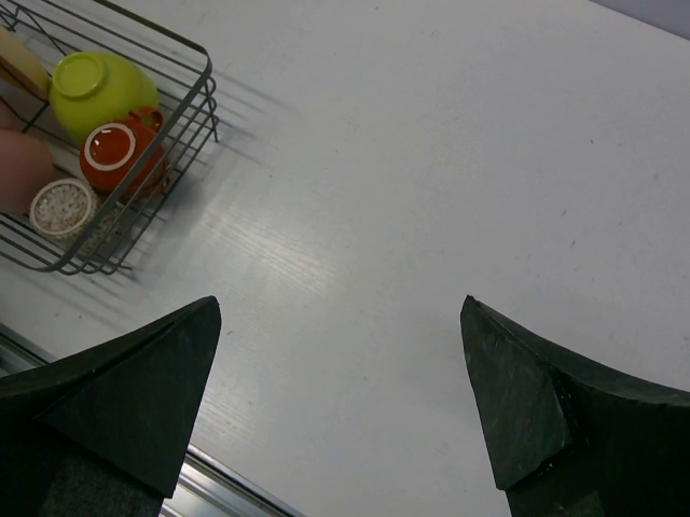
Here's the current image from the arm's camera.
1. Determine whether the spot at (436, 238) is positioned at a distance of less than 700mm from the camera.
Yes
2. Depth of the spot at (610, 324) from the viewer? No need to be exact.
438mm
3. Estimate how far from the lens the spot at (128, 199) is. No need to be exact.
434mm
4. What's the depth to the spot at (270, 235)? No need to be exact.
466mm
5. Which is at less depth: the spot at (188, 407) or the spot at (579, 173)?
The spot at (188, 407)
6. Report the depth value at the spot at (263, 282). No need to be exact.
452mm
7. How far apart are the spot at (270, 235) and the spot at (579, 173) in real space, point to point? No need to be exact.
358mm
